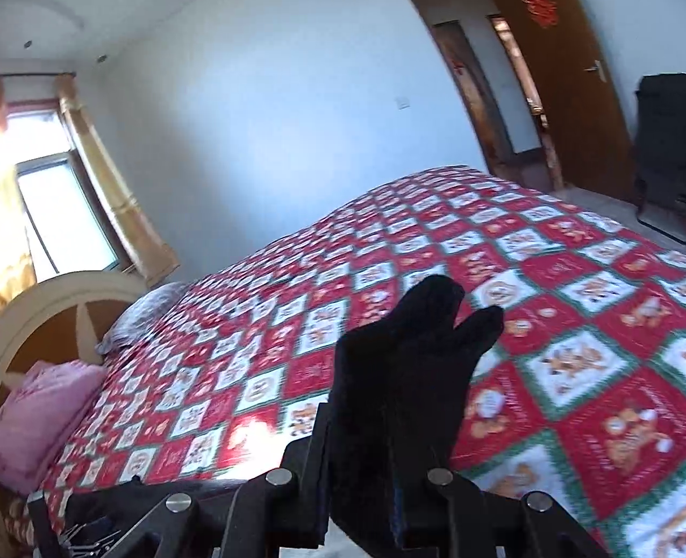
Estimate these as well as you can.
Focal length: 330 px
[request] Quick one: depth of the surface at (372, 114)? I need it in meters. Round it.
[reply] The depth is 2.22 meters.
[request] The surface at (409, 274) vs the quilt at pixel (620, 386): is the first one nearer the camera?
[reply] no
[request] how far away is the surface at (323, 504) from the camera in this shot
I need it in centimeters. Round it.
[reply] It's about 7 centimeters away.
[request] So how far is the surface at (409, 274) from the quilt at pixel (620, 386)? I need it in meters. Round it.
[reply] They're about 0.45 meters apart.
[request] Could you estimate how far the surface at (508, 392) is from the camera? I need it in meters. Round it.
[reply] 0.25 meters from the camera.
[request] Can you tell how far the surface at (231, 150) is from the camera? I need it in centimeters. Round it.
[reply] Maybe 232 centimeters.
